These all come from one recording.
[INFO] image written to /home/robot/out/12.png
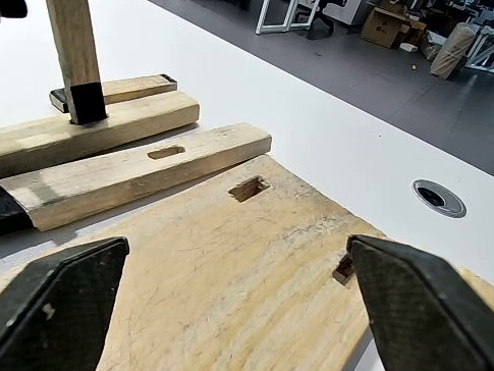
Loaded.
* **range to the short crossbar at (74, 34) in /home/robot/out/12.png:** 21.0 centimeters
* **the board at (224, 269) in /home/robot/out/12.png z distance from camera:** 15.9 centimeters
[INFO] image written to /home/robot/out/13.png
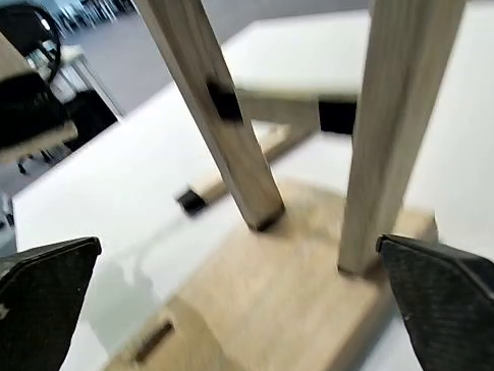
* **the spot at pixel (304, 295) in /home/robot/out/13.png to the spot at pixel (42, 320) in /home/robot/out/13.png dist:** 16.0 centimeters
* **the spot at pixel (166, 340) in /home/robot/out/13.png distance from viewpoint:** 20.8 centimeters
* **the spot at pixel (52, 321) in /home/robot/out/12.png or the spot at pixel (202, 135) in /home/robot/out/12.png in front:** the spot at pixel (52, 321) in /home/robot/out/12.png
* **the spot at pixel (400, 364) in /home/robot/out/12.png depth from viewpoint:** 6.7 centimeters
